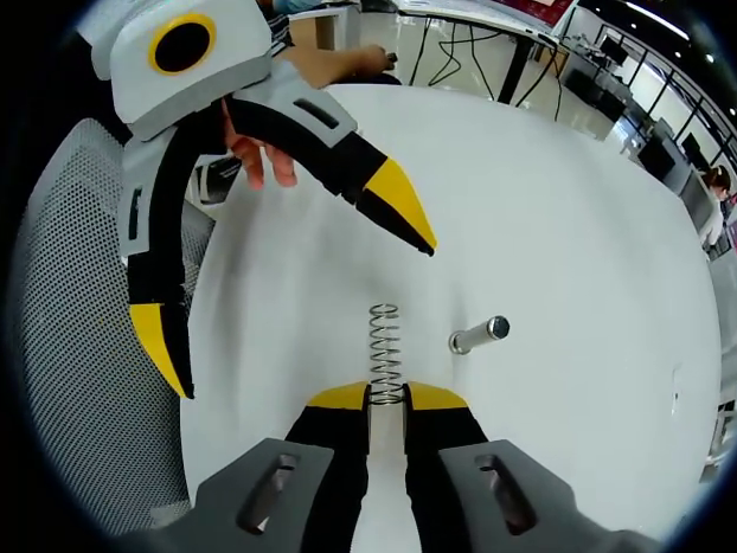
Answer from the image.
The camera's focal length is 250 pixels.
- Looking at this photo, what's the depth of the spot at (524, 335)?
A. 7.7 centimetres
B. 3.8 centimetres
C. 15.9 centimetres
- C
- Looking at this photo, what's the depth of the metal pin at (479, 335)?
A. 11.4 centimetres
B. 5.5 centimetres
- A
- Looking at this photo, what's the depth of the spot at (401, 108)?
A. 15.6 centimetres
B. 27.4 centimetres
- B
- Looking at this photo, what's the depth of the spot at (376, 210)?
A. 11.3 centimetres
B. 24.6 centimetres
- A
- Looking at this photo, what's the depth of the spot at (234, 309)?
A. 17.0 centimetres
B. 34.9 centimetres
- A
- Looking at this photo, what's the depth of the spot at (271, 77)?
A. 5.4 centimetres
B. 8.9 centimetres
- B
